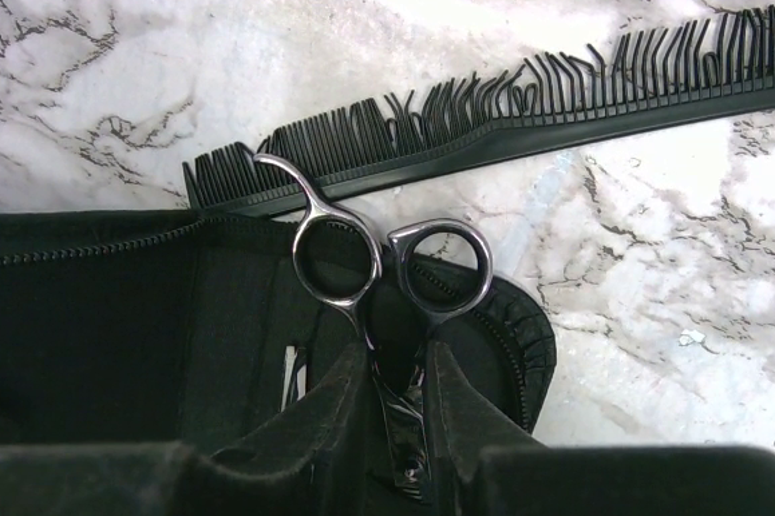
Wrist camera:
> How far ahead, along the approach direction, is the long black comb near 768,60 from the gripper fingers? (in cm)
Close to 4.8 centimetres.
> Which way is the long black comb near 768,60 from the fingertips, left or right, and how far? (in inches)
Just about 3.7 inches right.
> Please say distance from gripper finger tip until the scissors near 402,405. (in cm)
Roughly 1.9 centimetres.
